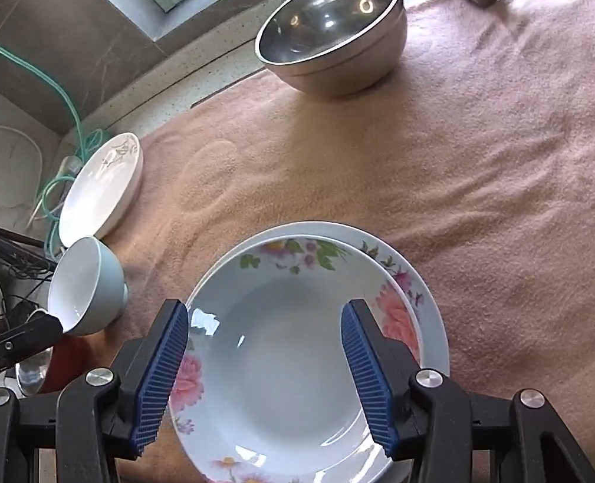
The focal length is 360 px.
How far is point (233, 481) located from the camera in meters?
0.194

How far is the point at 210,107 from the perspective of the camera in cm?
41.8

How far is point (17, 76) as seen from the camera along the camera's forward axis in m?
0.503

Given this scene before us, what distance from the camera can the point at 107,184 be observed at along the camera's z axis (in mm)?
472

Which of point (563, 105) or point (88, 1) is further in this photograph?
point (88, 1)

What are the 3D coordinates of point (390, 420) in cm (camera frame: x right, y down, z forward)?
(2.1, 4.0, 7.3)

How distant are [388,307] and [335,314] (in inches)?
1.80

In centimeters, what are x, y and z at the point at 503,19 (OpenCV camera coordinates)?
(20.0, -20.0, 25.5)

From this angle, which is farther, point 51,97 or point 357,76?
point 51,97

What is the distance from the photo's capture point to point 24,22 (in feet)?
1.324

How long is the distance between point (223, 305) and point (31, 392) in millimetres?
272

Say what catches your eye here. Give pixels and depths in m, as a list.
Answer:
- floral plate (430, 323): 0.188 m
- tabletop (556, 181): 0.198 m
- floral bowl (279, 370): 0.241 m

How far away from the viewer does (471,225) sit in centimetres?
22.0

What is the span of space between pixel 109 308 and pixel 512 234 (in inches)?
13.60

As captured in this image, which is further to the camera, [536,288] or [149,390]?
[536,288]

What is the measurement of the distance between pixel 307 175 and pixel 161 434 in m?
0.259

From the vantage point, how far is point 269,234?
0.263 m

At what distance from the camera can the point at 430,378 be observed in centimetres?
8.0
